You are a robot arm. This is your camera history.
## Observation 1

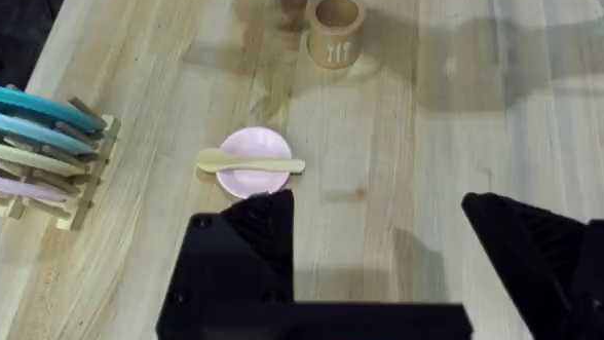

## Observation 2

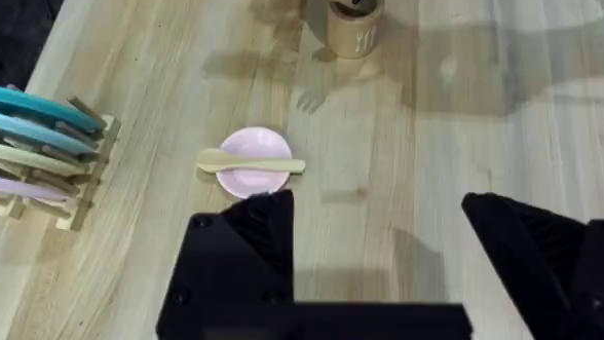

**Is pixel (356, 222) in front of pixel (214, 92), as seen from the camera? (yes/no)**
yes

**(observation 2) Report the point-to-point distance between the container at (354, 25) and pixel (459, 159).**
17.6 cm

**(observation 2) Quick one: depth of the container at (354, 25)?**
39.0 cm

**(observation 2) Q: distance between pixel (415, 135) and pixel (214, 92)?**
22.8 cm

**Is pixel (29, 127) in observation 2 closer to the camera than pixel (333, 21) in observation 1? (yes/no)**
yes

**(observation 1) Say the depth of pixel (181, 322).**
9.8 cm

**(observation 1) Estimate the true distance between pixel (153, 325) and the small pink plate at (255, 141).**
20.1 cm

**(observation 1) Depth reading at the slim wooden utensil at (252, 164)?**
37.8 cm

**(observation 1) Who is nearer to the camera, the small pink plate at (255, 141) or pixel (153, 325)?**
pixel (153, 325)

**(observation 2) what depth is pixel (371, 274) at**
34.9 cm

